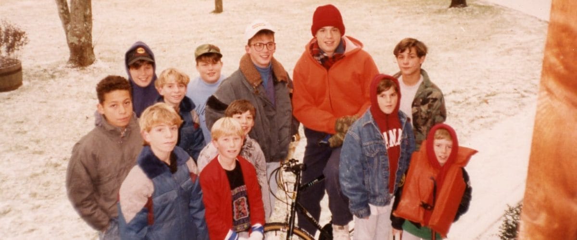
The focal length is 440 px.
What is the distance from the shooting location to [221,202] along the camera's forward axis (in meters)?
3.34

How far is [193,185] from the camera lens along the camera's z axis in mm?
3271

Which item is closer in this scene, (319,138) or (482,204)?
(319,138)

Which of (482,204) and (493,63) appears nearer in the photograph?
(482,204)

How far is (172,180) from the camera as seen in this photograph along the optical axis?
314 centimetres

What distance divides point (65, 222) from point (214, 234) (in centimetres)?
291

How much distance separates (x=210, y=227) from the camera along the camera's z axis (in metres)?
3.37

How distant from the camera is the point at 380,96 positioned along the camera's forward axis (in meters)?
3.54

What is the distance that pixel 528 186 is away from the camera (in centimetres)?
112

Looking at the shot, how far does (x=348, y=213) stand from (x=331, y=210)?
16 cm

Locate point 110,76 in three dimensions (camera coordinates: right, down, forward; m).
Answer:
(-1.42, -0.35, 3.54)

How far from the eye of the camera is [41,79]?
10891mm

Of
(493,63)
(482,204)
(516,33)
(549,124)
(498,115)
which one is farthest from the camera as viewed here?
(516,33)

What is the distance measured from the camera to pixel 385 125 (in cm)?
360

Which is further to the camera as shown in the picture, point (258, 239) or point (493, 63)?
point (493, 63)

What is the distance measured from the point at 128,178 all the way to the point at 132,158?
0.46 metres

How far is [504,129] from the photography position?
723 cm

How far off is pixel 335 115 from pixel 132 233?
2.08 m

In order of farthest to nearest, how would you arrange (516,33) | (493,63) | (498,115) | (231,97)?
(516,33)
(493,63)
(498,115)
(231,97)

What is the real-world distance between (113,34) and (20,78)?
18.8 ft

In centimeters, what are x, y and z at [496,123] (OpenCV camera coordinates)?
(353, 6, 751)

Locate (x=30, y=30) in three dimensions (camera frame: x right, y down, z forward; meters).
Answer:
(-9.43, -3.27, 16.16)

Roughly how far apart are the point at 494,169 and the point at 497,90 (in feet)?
12.1
